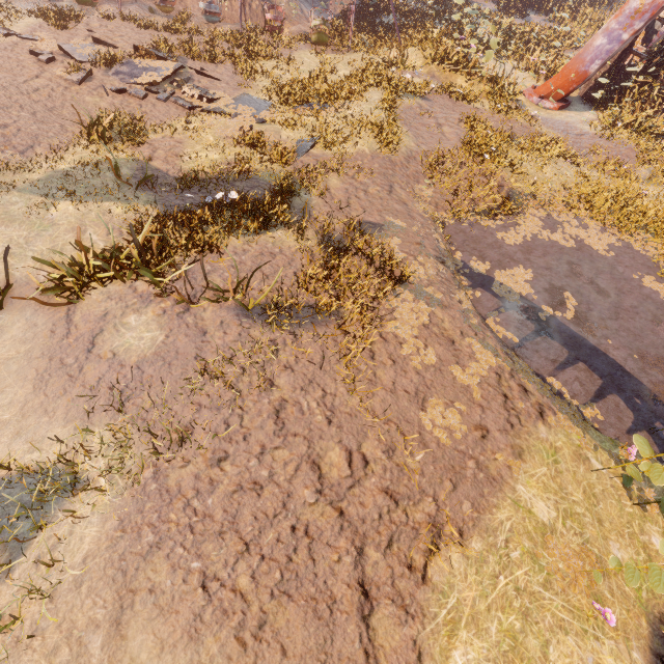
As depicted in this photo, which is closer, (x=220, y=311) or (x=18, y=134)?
(x=220, y=311)

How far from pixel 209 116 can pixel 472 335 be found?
427 inches

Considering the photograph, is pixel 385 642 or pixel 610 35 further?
pixel 610 35

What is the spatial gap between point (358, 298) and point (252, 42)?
679 inches

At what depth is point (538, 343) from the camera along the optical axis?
7988 millimetres

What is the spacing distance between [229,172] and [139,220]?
9.96 ft

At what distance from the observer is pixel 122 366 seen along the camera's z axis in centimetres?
560

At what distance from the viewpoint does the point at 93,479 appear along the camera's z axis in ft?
15.1

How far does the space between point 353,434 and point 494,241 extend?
807 cm

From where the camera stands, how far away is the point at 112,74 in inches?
500

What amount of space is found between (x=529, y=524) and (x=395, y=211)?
26.0 feet

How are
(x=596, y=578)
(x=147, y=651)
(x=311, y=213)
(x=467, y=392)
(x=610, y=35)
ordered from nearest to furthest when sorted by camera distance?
(x=147, y=651)
(x=596, y=578)
(x=467, y=392)
(x=311, y=213)
(x=610, y=35)

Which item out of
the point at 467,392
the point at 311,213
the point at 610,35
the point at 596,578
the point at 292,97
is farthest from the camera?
the point at 610,35

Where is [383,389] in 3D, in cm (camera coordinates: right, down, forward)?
(94, 105, 607)

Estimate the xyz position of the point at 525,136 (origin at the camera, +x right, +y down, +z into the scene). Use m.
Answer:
(7.58, -7.66, 13.00)

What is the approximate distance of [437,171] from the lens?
465 inches

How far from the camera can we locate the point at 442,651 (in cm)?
405

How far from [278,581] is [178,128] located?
12.8m

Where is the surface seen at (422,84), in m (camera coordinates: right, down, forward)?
(4.07, -11.10, 14.89)

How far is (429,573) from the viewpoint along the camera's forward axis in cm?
434

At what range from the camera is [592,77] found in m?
18.0

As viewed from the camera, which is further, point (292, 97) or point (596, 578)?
point (292, 97)

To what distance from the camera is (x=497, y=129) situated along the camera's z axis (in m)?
13.3
